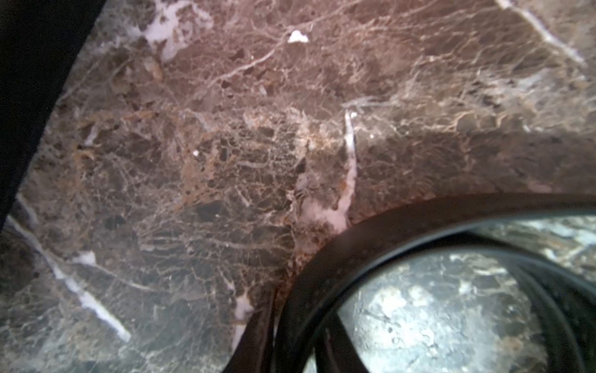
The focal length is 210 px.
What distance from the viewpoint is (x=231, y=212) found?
87 mm

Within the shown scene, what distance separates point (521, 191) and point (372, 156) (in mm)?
58

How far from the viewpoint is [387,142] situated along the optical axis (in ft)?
0.271

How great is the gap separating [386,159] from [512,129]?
48mm

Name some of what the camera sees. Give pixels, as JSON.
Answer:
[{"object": "coil", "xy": [403, 226]}]

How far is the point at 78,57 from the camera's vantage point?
0.088 meters

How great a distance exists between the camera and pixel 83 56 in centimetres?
8.8

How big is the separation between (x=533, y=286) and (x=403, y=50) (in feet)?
0.321

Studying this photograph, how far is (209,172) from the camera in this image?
88 mm

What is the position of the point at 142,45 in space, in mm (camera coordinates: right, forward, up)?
(-63, 87, 53)

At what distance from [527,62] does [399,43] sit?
0.048m

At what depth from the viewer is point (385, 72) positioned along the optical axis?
82 millimetres

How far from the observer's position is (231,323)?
0.287ft

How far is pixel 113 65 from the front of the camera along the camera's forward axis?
0.289ft

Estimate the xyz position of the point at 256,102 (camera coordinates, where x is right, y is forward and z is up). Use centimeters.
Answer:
(-1.5, 8.6, 3.0)
